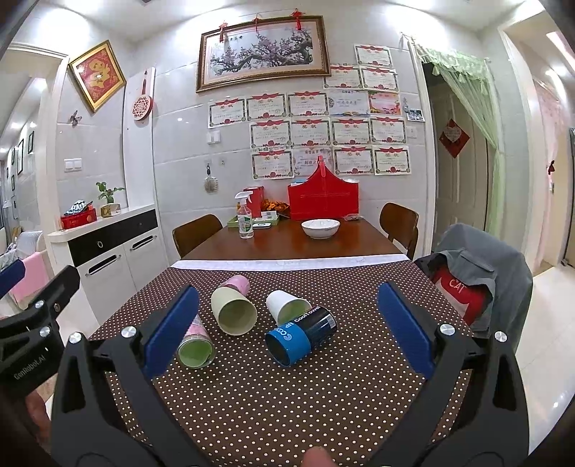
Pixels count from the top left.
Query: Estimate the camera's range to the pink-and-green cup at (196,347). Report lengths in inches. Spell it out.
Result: Twelve inches.
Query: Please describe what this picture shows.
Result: The picture shows a robotic gripper facing a long table in a bright room, with several cup-like containers lying on a dotted tablecloth and many certificates mounted on the wall behind.
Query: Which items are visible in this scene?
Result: The scene contains a table with a dotted cloth, several cup-like containers, a spray bottle, a white bowl, chairs, a cabinet, framed pictures and certificates on the wall.
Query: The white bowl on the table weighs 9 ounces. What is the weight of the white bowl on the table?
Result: 9 ounces.
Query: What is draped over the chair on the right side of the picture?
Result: A grey garment.
